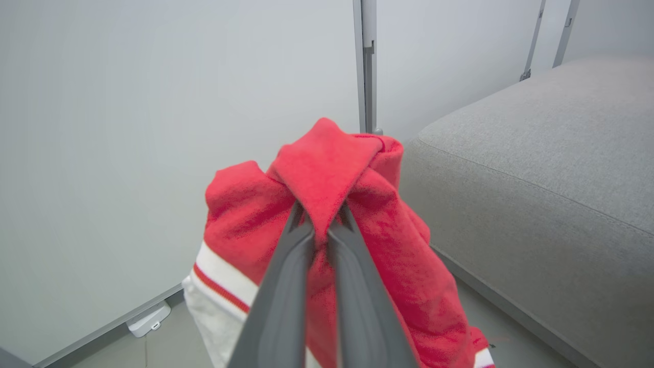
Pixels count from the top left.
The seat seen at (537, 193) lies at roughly 35.2 centimeters from the camera.
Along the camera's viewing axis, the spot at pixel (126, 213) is 48.5 centimeters out.
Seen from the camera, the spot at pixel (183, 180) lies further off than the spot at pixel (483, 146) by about 8.6 centimeters.
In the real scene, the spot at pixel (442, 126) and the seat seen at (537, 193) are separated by 23.3 centimeters, point to point.
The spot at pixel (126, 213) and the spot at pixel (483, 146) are 69.0 centimeters apart.
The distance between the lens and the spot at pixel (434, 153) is 49.2 centimeters.
